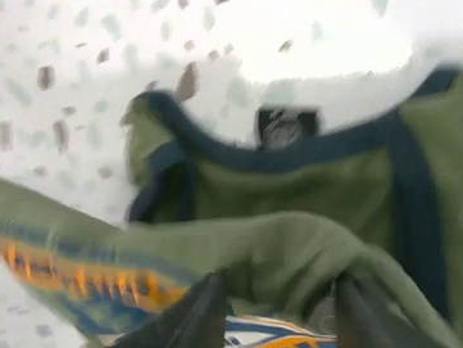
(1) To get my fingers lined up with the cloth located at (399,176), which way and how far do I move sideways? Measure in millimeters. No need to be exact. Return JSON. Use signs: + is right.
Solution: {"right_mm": 60}
